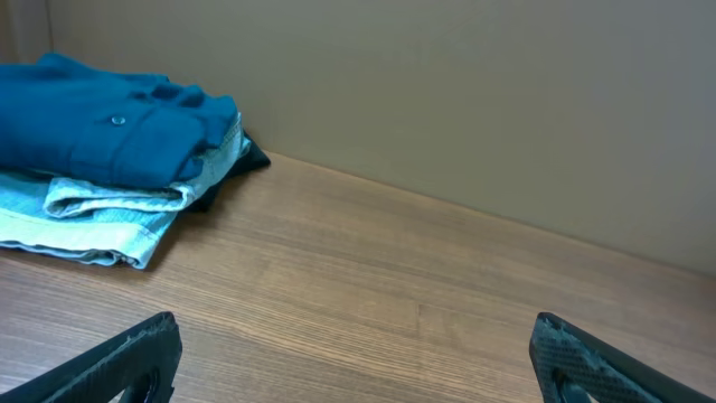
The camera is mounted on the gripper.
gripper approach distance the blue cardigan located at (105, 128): 10.6 inches
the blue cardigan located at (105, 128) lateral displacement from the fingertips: 9.5 inches left
